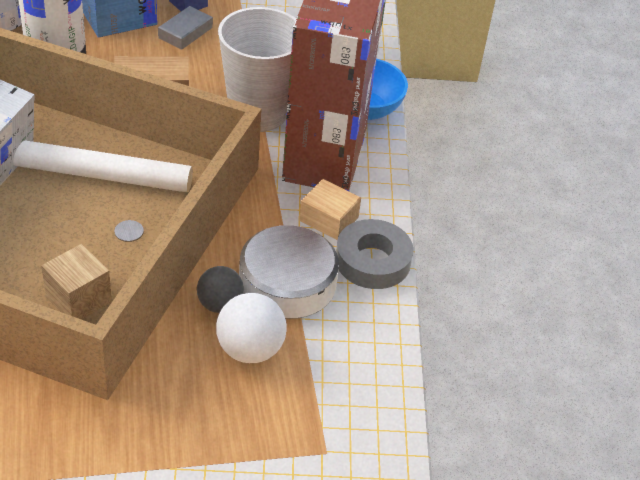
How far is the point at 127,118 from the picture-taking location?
109.0 centimetres

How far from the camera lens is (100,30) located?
3.959ft

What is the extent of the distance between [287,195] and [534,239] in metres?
1.41

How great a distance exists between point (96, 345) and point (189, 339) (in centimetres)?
11.2

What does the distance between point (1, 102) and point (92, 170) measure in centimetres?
10.0

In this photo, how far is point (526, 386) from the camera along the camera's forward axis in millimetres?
2116

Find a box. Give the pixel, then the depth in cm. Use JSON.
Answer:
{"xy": [330, 89], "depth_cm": 98.8}

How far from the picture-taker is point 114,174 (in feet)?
3.41

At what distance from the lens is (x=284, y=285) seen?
93.8cm

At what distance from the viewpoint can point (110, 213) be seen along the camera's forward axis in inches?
40.36

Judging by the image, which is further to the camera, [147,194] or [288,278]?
[147,194]

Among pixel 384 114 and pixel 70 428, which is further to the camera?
pixel 384 114

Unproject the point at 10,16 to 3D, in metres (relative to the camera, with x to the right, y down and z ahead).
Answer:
(-0.327, -0.236, 1.189)

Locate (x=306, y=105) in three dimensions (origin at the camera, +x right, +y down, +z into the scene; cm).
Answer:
(-1.2, -12.0, 100.6)

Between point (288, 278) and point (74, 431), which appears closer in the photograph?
point (74, 431)

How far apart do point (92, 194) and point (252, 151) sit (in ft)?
0.50

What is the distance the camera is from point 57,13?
1079 millimetres

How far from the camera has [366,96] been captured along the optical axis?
104.3 cm

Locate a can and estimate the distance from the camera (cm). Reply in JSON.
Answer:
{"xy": [290, 269], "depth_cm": 95.1}
